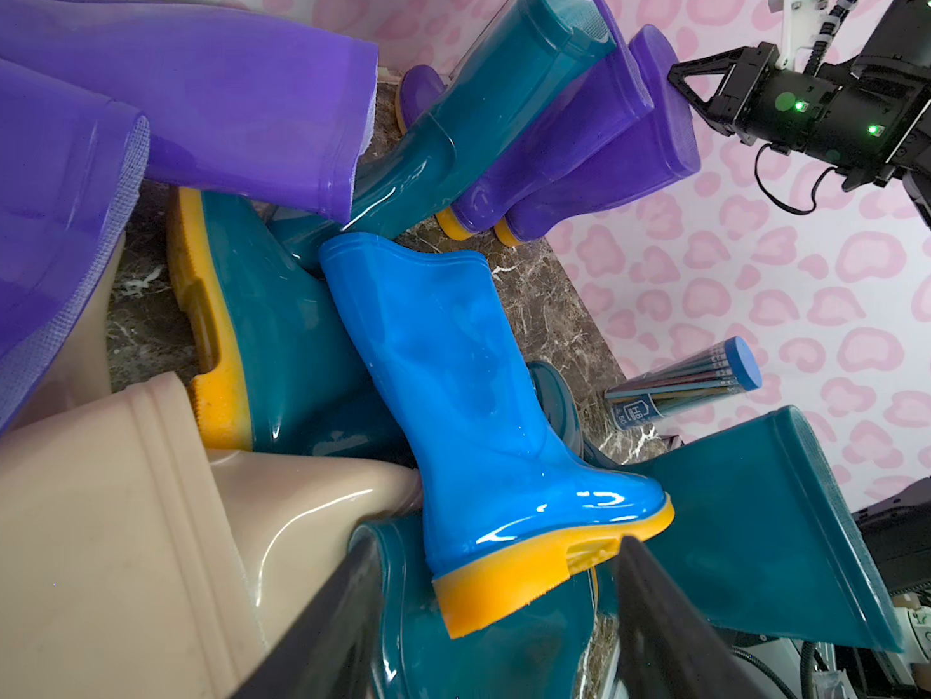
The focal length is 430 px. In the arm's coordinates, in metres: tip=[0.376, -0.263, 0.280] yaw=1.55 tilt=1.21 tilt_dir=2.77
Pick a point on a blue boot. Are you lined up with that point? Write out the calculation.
Blue boot: at (529, 515)
Spot straight below the gripper: (259, 595)
Gap right in the image ~ 0.126 m
Gap up in the image ~ 0.042 m
Image right, in the arm's axes = (cos(yaw), sin(yaw)) = (cos(1.55), sin(1.55)) = (0.021, 1.000)
Image up, in the arm's axes = (-sin(yaw), cos(yaw)) = (-1.000, 0.021)
Move = gap right * image right + gap up * image up = 0.126 * (0.021, 1.000) + 0.042 * (-1.000, 0.021) = (-0.039, 0.127) m
New position = tip + move = (0.376, -0.263) + (-0.039, 0.127) = (0.337, -0.136) m
Distance to move = sqrt((-0.039)**2 + 0.127**2) = 0.133 m
Lined up (within 0.02 m)? 0.133 >= 0.02, so no
